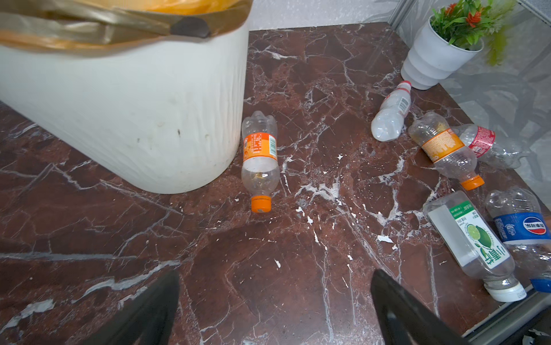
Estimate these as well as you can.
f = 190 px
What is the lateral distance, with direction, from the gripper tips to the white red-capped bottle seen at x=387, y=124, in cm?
right: 21.9
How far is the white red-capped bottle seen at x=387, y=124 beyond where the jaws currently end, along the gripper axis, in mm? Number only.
309
